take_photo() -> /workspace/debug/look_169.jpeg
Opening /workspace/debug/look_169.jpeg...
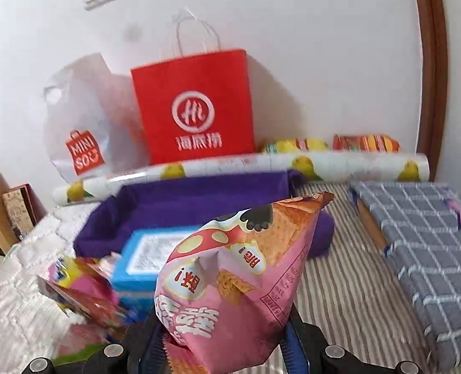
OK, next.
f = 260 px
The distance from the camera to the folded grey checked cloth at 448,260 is 23.5 centimetres.
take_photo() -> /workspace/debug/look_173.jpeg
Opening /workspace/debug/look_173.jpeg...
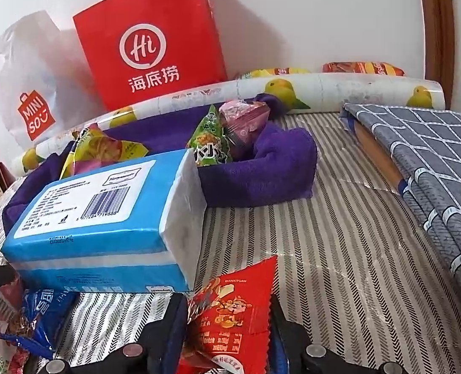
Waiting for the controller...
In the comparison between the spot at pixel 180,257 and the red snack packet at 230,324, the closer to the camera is the red snack packet at 230,324.
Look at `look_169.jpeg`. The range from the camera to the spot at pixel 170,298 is 8.2 centimetres.
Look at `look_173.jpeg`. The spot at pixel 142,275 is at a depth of 14.2 centimetres.
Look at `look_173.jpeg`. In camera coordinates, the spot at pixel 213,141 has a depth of 23.4 centimetres.
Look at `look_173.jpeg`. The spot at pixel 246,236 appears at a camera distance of 18.6 centimetres.
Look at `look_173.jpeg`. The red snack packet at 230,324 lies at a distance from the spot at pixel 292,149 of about 14.1 centimetres.
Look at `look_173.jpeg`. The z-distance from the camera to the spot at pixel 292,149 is 19.4 centimetres.
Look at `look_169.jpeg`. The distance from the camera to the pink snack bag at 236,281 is 8.5 centimetres.
